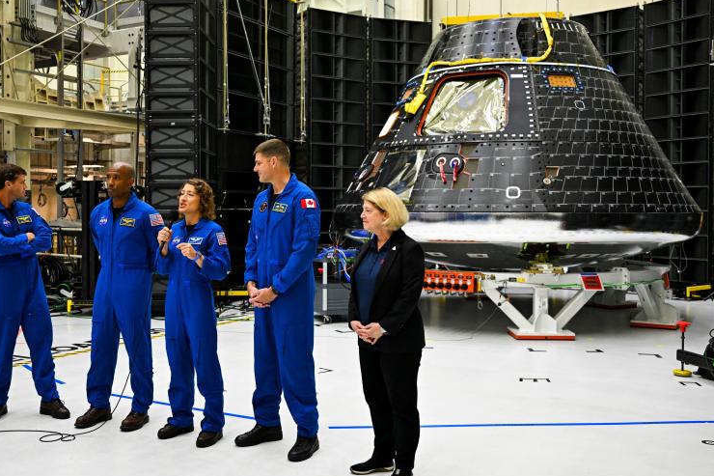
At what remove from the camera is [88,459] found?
4.25 m

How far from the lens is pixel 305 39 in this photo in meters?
13.8

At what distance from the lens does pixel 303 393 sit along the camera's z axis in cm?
430

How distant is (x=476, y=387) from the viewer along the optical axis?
628 cm

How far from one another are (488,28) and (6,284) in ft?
22.1

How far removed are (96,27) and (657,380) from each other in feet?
47.8

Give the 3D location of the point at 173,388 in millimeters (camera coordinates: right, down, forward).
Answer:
(-1222, 1000, 4657)

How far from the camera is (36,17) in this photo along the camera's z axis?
13306mm

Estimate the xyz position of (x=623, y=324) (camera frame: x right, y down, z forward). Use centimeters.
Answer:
(366, 119, 985)

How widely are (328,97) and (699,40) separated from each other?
22.4 ft

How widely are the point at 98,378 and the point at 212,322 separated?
101cm

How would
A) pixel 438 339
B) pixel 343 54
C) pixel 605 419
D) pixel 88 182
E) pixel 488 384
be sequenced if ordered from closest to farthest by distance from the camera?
pixel 605 419 < pixel 488 384 < pixel 438 339 < pixel 88 182 < pixel 343 54

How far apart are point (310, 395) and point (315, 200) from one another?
1197 millimetres

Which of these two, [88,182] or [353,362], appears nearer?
[353,362]

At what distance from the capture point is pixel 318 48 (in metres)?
14.0

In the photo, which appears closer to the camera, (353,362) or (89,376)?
(89,376)

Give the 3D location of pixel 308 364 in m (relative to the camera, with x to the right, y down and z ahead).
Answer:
(-0.30, 0.77, 4.32)

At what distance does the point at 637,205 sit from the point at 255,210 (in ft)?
18.0

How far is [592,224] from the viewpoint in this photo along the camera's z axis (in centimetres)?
808

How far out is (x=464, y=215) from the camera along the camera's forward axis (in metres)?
8.16

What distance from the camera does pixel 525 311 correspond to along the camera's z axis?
1098cm

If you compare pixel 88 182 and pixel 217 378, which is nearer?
pixel 217 378

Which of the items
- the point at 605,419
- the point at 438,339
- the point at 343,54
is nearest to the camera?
the point at 605,419
